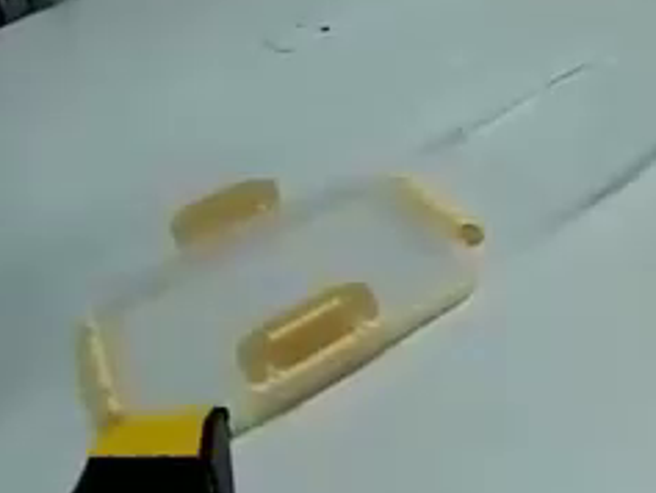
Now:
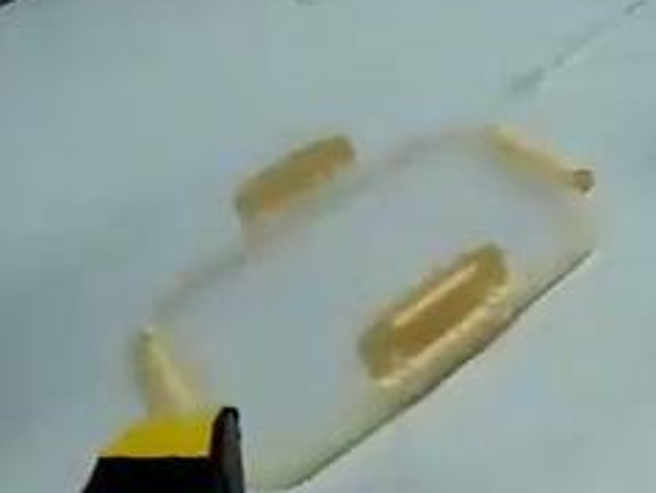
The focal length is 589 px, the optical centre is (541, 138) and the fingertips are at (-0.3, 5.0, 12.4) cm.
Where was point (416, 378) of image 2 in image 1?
[287, 387]
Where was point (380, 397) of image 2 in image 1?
[256, 400]
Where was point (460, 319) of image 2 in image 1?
[330, 343]
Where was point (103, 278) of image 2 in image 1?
[62, 281]
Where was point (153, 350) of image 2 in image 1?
[93, 343]
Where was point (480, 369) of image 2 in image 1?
[347, 388]
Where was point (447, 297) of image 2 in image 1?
[315, 322]
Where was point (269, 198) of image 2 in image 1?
[200, 227]
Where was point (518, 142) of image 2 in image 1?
[423, 195]
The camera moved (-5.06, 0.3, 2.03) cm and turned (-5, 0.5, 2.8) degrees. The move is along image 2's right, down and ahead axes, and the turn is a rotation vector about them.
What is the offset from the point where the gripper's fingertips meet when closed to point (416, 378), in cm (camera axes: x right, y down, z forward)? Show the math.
Same point in image 1: (287, 387)
Lens distortion: too large to triangulate
Estimated depth ~ 17.5 cm
Right of the camera ~ -4.0 cm
Down from the camera ~ 7.7 cm
Offset = (right, down, depth) - fingertips = (-4.0, 7.7, 17.5) - (-0.3, 5.0, 12.4) = (-3.7, 2.7, 5.1) cm
If I closed now, would that point be between the fingertips? no
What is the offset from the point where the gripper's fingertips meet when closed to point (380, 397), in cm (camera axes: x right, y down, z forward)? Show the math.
Same point in image 1: (256, 400)
Lens distortion: too large to triangulate
Estimated depth ~ 16.9 cm
Right of the camera ~ -5.1 cm
Down from the camera ~ 8.2 cm
Offset = (right, down, depth) - fingertips = (-5.1, 8.2, 16.9) - (-0.3, 5.0, 12.4) = (-4.8, 3.2, 4.5) cm
If I closed now, would that point be between the fingertips? no
